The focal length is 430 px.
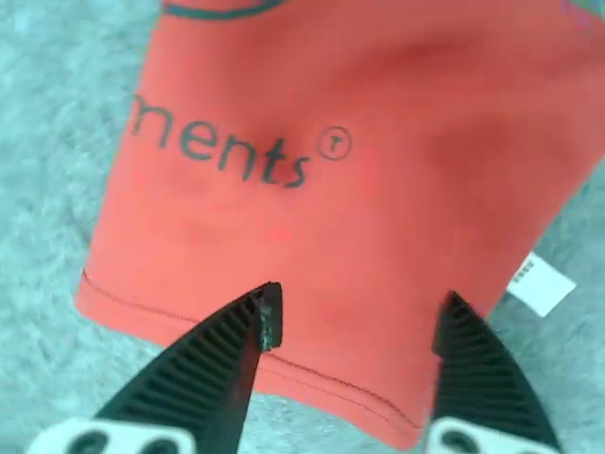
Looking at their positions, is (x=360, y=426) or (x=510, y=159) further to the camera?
(x=360, y=426)

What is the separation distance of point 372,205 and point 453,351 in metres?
0.073

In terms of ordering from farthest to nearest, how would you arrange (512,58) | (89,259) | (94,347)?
1. (94,347)
2. (89,259)
3. (512,58)

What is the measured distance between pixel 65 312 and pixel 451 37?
0.653ft

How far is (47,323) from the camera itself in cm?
20.3

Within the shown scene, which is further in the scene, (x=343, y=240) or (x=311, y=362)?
(x=311, y=362)

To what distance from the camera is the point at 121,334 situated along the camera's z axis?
204 millimetres

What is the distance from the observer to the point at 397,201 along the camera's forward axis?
0.525 ft

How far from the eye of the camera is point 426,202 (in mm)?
159

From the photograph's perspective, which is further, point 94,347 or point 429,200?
point 94,347

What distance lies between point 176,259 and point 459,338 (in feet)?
0.391

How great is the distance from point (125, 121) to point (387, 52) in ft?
0.326

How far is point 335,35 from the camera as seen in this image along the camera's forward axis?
143mm

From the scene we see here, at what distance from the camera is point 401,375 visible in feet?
0.651

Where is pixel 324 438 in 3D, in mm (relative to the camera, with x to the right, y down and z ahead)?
(7, 113, 228)

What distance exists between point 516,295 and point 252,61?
5.71 inches

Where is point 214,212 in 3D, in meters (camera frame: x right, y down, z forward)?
(-0.038, -0.006, 0.166)

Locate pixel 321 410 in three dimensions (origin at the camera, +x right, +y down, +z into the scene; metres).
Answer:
(0.005, 0.095, 0.220)

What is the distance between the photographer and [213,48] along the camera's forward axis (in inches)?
5.54

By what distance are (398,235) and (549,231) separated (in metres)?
0.063

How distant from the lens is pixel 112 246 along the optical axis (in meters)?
0.183

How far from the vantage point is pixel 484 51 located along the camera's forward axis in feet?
0.457

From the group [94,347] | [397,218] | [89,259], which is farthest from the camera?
[94,347]
